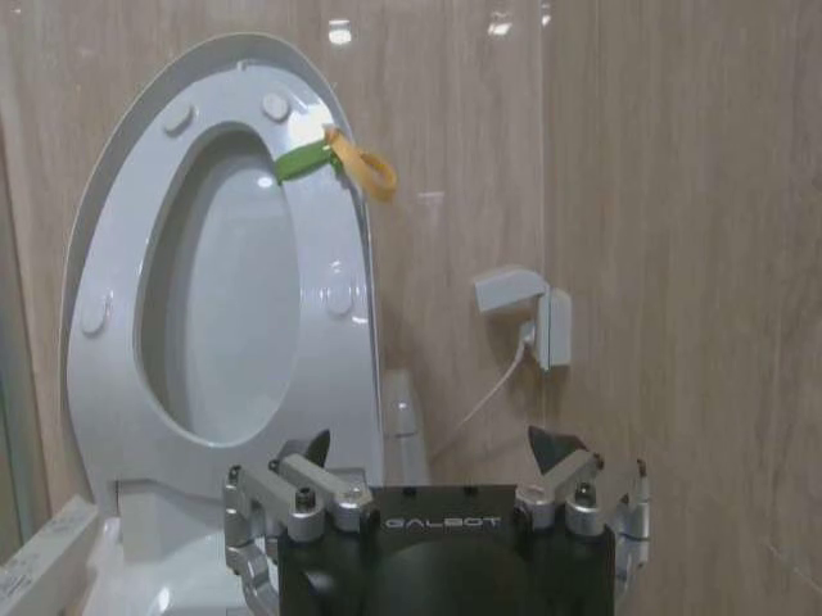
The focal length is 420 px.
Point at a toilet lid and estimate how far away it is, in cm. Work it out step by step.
Location: (218, 336)
Opposite edges: (65, 280), (369, 259)
Apparent size = √((369 - 65)² + (280 - 259)²) = 305 px
Real size ≈ 35.7 cm
Depth = focal length · real size / apparent size = 420 · 35.7 / 305 = 49.2 cm
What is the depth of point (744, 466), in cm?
31.5
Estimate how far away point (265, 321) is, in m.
0.536
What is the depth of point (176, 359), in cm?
52.8
